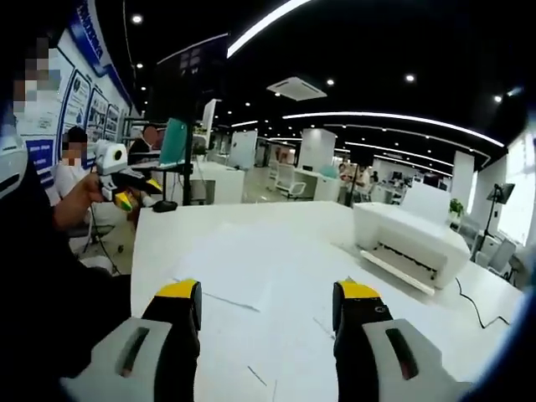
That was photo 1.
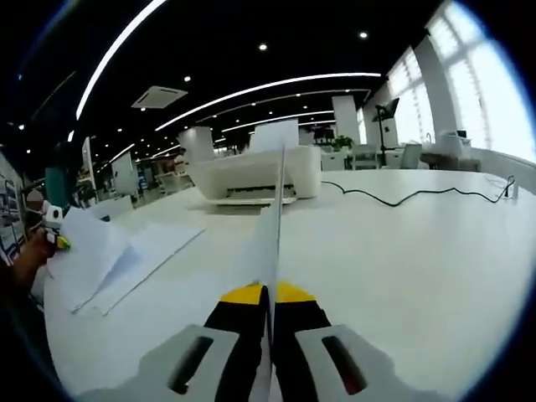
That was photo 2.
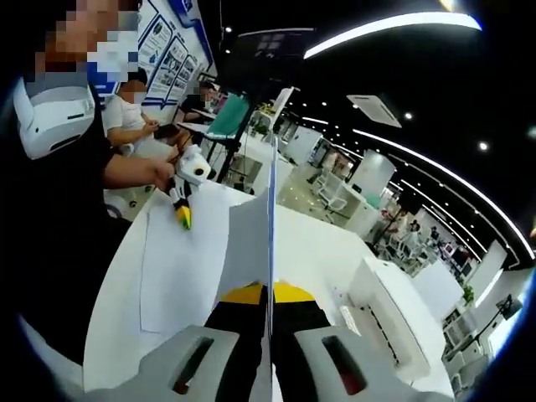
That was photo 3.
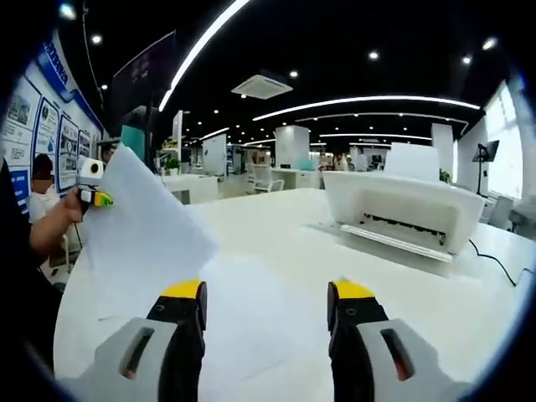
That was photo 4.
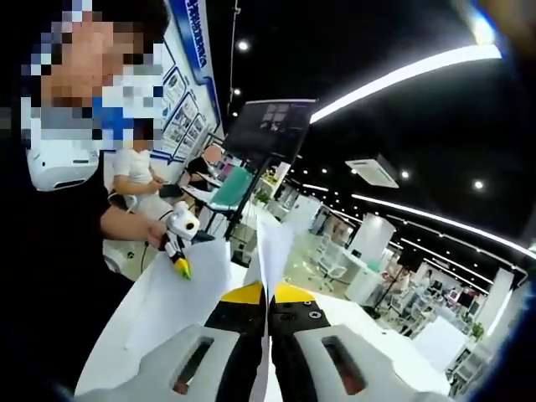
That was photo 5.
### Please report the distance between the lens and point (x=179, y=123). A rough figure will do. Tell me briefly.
Somewhere near 2.60 m.

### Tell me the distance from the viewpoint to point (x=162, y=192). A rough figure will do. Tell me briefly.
About 1.41 m.

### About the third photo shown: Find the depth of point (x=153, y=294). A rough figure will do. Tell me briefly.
0.23 m, roughly.

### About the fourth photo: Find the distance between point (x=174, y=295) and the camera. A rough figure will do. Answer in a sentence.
That's 0.08 m.

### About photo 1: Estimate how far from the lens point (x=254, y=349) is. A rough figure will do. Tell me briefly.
0.18 m.

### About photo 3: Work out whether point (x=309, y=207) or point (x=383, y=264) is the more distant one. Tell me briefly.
Probably point (x=309, y=207).

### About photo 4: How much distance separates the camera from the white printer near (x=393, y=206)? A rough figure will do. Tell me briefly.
About 0.34 m.

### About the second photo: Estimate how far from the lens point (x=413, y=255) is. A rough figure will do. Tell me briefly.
Roughly 0.17 m from the viewpoint.

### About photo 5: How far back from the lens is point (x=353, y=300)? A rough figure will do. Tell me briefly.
2.99 m, roughly.

